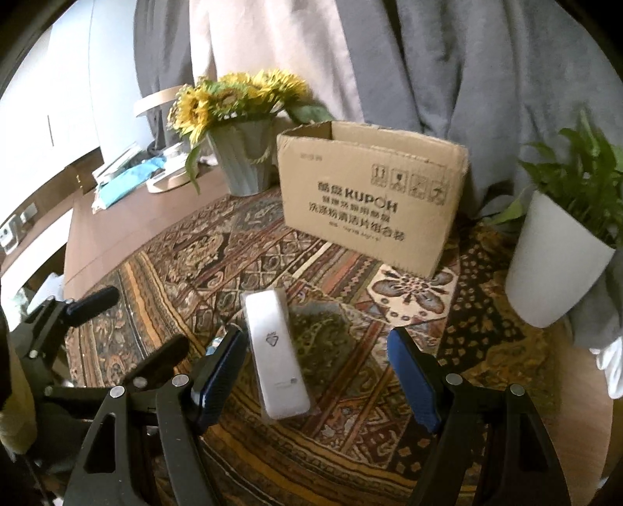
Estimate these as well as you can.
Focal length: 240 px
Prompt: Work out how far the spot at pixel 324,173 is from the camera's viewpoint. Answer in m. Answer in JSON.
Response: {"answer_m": 0.27}

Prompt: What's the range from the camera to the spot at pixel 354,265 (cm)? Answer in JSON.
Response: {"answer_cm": 31}

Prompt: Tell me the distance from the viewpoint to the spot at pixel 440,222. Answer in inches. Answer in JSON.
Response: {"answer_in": 9}

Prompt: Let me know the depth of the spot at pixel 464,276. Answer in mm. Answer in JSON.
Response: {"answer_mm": 285}

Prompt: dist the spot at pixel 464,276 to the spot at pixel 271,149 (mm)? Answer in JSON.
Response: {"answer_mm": 398}

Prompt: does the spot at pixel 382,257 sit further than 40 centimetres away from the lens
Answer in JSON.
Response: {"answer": false}

